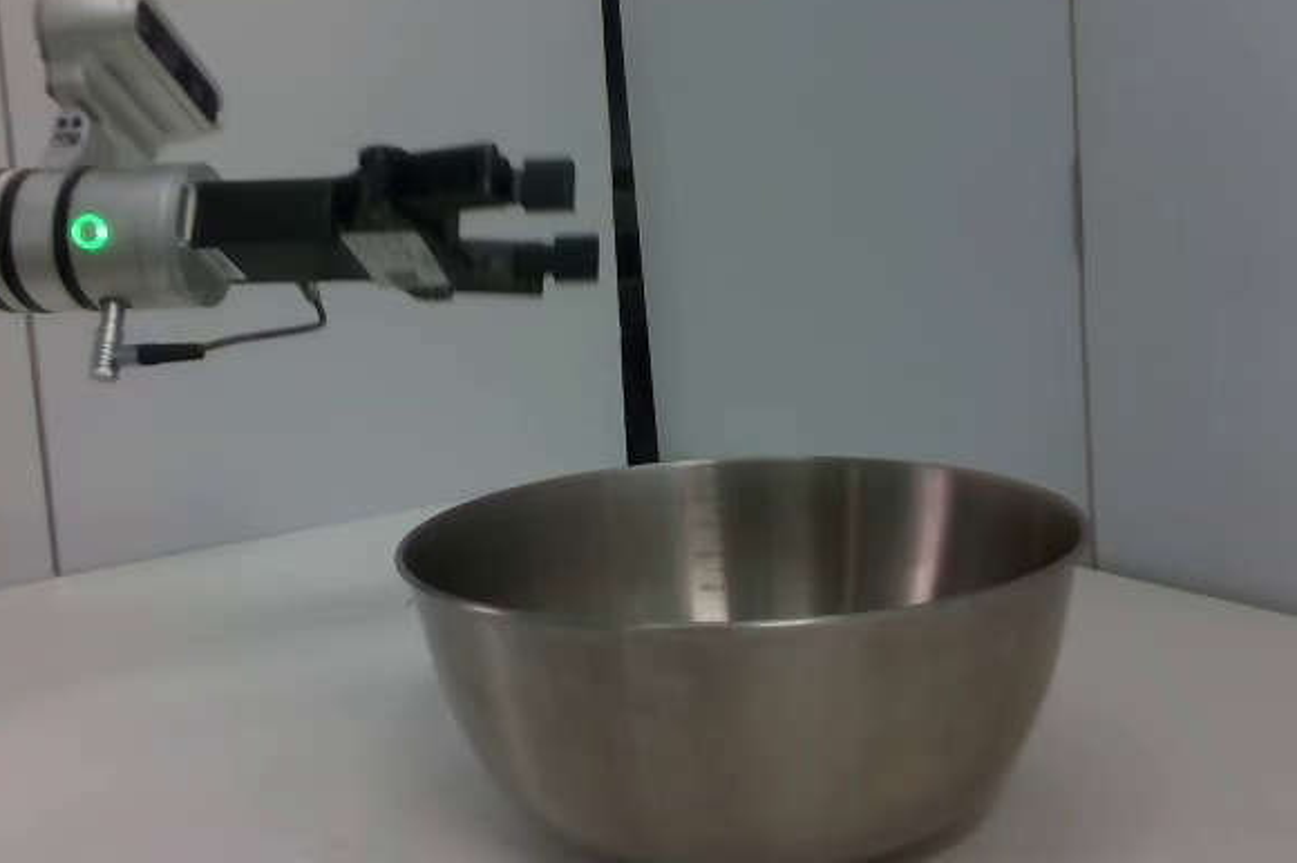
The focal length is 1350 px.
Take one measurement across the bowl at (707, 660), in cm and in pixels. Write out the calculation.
Physical size ≈ 18.1 cm
Edge pixels: (434, 660), (1054, 660)
Size in the image = 1054 - 434 = 620 px
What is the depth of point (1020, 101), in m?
0.686
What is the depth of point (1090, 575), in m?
0.689
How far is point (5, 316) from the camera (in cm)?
79.4
